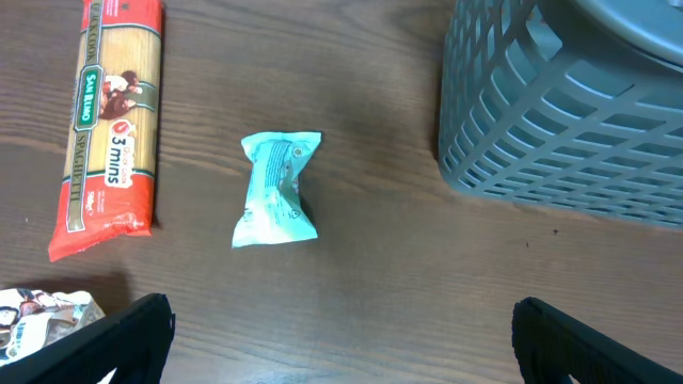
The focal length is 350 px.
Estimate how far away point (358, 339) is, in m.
0.335
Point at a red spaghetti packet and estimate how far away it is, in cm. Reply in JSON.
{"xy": [108, 182], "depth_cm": 33.1}
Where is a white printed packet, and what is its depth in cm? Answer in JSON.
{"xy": [273, 223], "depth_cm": 32.4}
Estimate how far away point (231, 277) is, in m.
0.344
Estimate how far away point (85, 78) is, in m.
0.369
